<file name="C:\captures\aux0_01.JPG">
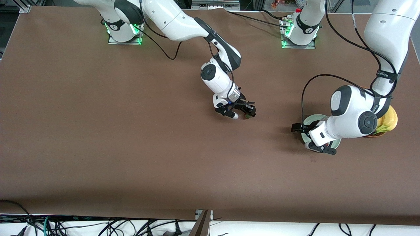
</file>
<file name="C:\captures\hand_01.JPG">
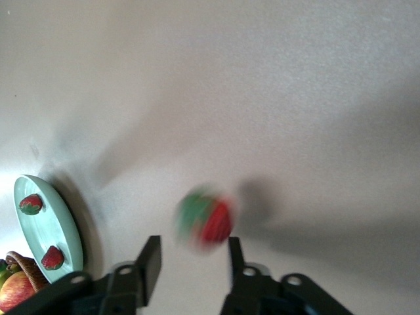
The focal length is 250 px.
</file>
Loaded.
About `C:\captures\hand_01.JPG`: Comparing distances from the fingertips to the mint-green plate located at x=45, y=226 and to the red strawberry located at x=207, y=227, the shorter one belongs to the red strawberry.
